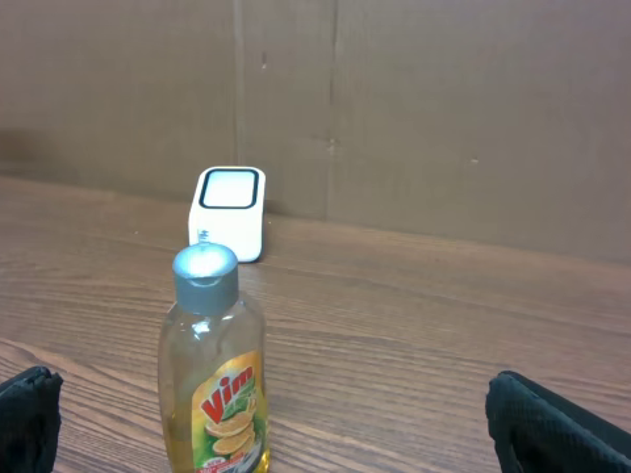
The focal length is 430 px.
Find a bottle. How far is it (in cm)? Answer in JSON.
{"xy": [213, 394], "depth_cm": 21.9}
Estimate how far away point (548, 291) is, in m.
0.480
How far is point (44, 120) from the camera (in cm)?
79.9
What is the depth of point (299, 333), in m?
0.410
